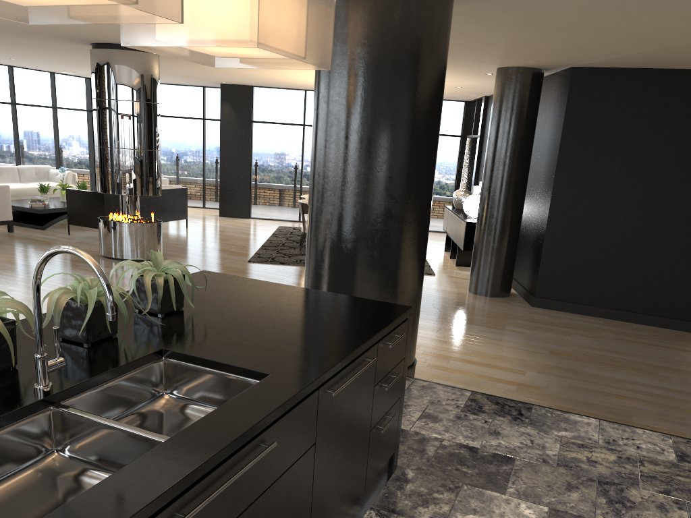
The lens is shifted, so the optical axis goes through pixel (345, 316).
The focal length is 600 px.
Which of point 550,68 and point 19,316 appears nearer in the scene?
point 19,316

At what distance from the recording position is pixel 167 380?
80.6 inches

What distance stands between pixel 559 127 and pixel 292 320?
219 inches

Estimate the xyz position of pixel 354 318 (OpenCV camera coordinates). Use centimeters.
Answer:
(4, 1, 252)

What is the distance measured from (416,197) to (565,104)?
3699 mm

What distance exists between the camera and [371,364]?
2.33 metres

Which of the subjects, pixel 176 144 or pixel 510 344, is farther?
pixel 176 144

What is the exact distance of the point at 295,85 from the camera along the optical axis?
451 inches

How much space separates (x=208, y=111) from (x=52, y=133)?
132 inches

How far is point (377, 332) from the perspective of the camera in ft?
7.74

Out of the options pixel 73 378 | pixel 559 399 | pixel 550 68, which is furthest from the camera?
pixel 550 68

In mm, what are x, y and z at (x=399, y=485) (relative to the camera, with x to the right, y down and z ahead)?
(260, 812, 2856)

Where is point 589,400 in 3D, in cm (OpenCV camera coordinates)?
(188, 65, 459)

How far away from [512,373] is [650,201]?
9.81 ft

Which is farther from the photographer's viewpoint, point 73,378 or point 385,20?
point 385,20

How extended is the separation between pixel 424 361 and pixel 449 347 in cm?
51

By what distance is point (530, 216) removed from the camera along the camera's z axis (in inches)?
302

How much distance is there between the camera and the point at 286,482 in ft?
5.84

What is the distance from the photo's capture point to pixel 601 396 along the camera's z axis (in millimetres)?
4672

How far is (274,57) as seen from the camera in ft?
7.50

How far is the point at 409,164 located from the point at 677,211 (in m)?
4.12

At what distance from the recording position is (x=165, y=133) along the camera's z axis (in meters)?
13.8

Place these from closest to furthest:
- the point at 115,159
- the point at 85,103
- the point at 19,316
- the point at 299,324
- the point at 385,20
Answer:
the point at 299,324, the point at 385,20, the point at 19,316, the point at 115,159, the point at 85,103
